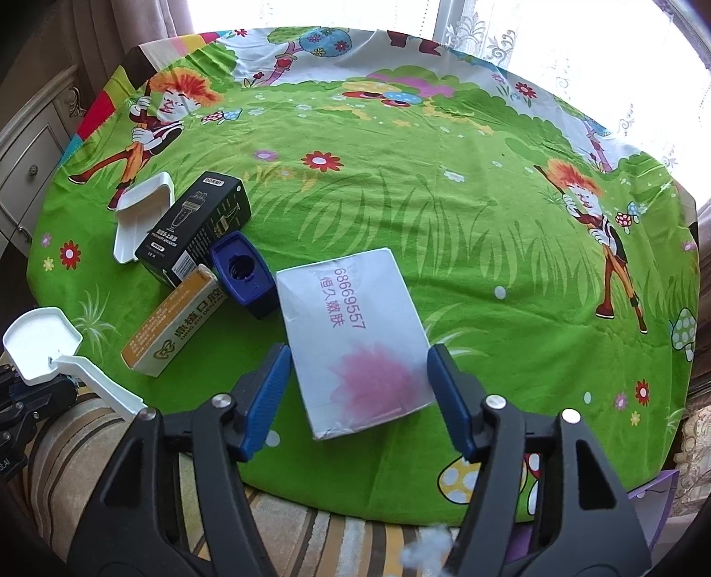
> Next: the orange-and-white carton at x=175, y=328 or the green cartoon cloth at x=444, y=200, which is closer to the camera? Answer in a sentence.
Weighing the orange-and-white carton at x=175, y=328 against the green cartoon cloth at x=444, y=200 for camera distance, the nearer is the orange-and-white carton.
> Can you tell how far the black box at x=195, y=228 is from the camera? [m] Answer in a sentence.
Seen from the camera, the black box at x=195, y=228 lies at a depth of 0.145m.
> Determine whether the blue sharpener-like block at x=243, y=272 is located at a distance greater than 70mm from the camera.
yes
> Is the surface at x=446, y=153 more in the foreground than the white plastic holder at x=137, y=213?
no
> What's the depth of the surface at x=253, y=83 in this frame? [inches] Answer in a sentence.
Seen from the camera, the surface at x=253, y=83 lies at a depth of 13.8in.
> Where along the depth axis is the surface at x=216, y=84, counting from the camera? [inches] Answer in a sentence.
The camera is separated from the surface at x=216, y=84 by 12.8in.
